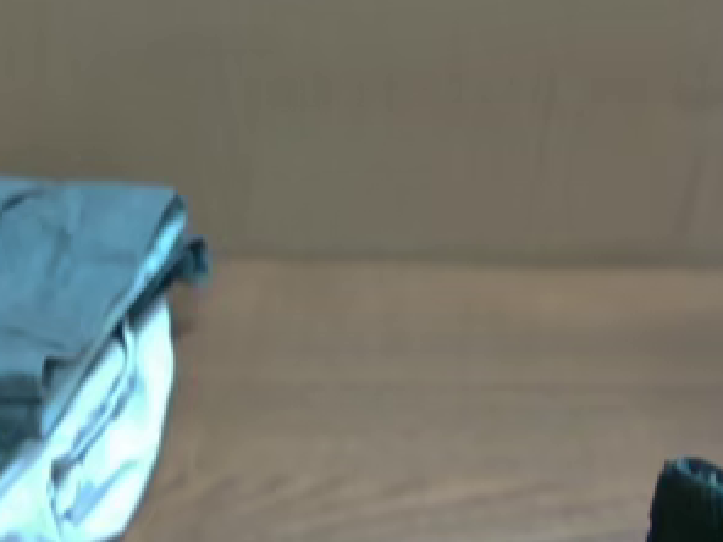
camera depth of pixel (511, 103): 25.6 inches
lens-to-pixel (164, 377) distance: 20.0 inches
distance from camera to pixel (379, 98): 24.9 inches
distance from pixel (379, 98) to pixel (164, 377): 11.0 inches
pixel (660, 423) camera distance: 22.3 inches
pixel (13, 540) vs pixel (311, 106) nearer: pixel (13, 540)
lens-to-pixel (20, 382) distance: 14.7 inches
